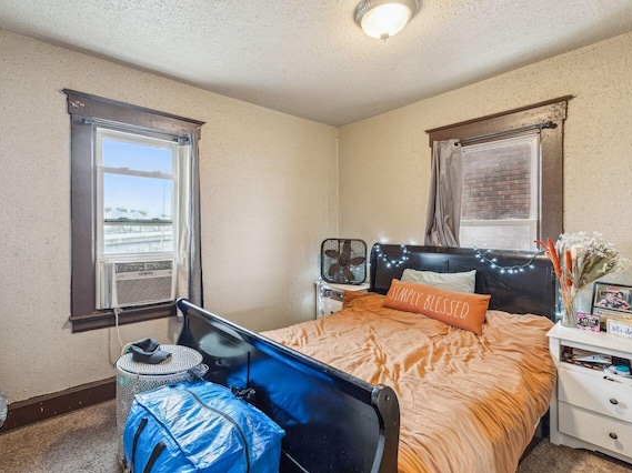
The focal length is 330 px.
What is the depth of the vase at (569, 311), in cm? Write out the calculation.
Opposite edges: (569, 300), (569, 327)
Real size ~ 17.0 cm
Size in the image = 327 - 300 = 27 px
Distance from the camera = focal length * real size / size in the image = 330 * 17.0 / 27 = 207.8 cm
